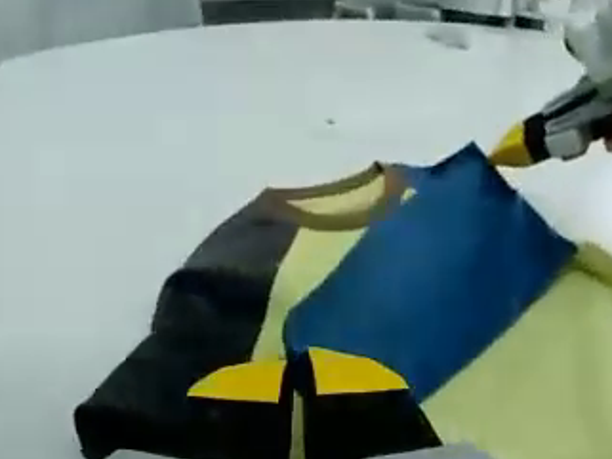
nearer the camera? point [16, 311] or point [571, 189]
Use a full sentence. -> Measured from the camera, the closer of point [16, 311] and point [571, 189] is point [16, 311].
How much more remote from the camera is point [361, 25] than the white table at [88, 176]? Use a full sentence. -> Seen from the camera, point [361, 25] lies further off than the white table at [88, 176] by about 651 mm.
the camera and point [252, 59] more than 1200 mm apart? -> No
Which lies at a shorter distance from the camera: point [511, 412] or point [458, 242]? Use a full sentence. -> Point [511, 412] and point [458, 242] differ in depth, and the closer of them is point [511, 412].
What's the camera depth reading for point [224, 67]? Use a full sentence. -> The distance between the lens and point [224, 67] is 621 mm.
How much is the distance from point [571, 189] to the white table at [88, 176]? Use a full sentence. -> The distance from point [571, 189] to the white table at [88, 176] is 526 mm.
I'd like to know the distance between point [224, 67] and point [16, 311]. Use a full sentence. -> The vector from point [224, 67] to point [16, 311] has a length of 523 mm.
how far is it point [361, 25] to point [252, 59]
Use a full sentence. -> The distance from point [361, 25] to point [252, 59] is 490 mm.
